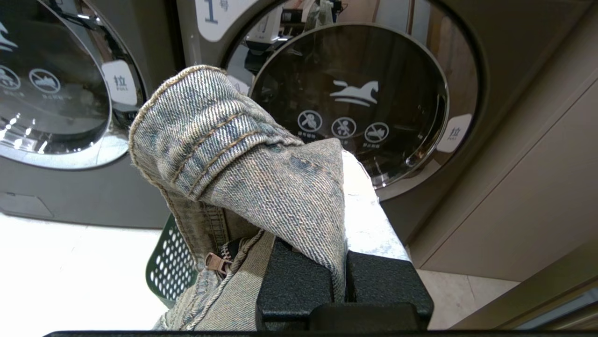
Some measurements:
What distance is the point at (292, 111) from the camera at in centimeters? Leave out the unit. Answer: 65.7
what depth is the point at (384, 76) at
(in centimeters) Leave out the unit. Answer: 59.0
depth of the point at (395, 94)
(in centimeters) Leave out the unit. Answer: 61.8
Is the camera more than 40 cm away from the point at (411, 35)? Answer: yes
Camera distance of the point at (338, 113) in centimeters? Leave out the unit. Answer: 65.4
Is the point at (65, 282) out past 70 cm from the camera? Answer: yes
